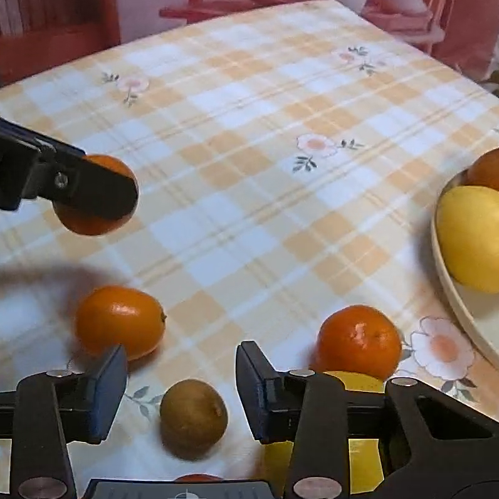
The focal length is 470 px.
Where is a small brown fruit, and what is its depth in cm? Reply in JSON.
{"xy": [194, 419], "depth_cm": 17.5}
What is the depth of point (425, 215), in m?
0.28
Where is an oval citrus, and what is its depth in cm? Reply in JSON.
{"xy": [120, 322], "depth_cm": 19.8}
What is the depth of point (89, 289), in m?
0.25
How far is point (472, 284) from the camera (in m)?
0.22
